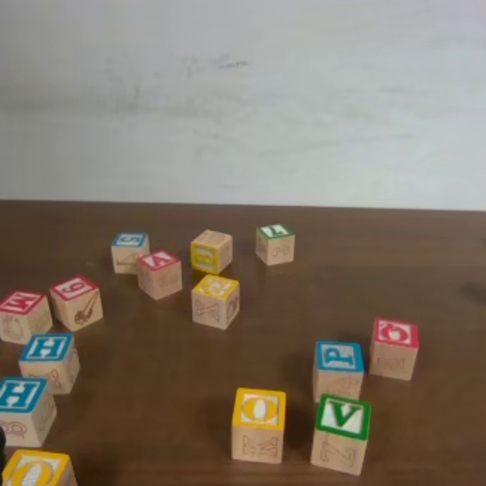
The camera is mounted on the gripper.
**Question:** Could you work out how far sideways the hand has to go to line up with the cube at (260,403) in inches?
**Answer:** 0.4 inches right

**Question:** Is the gripper going to be short of the cube at (260,403) even after moving 7.7 inches in the direction it points?
**Answer:** No

